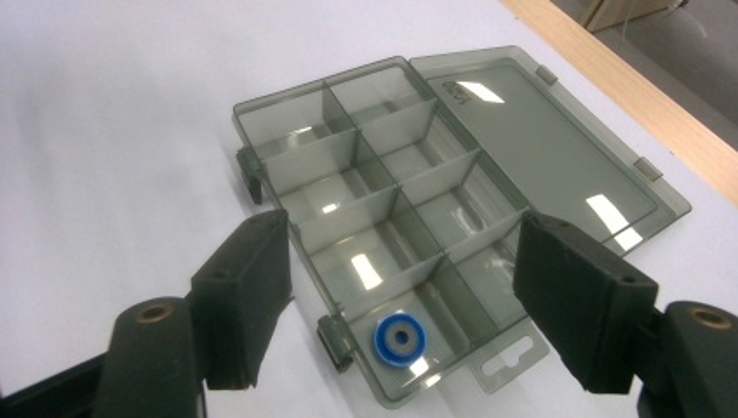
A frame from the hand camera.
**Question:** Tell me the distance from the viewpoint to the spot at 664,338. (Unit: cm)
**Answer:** 6.1 centimetres

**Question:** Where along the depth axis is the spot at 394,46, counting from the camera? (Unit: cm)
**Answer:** 35.6 centimetres

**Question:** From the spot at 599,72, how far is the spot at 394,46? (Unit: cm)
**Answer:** 22.7 centimetres

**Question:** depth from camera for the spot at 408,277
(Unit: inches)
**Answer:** 8.1 inches

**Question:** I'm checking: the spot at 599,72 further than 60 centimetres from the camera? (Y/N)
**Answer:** N

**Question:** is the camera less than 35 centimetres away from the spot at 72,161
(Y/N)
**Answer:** Y

